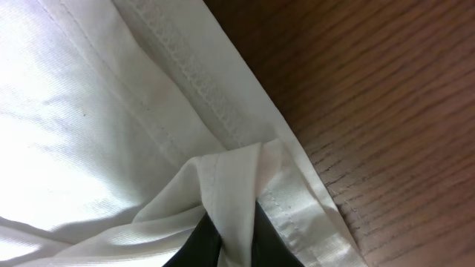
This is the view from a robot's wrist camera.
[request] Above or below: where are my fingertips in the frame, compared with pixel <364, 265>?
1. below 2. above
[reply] 2
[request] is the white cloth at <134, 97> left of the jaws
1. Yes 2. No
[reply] 1
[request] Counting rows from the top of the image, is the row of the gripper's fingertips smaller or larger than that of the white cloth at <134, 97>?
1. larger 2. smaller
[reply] 1
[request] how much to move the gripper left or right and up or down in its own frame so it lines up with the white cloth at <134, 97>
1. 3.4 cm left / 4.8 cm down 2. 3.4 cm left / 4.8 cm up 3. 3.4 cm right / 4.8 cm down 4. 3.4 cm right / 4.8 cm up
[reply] 2
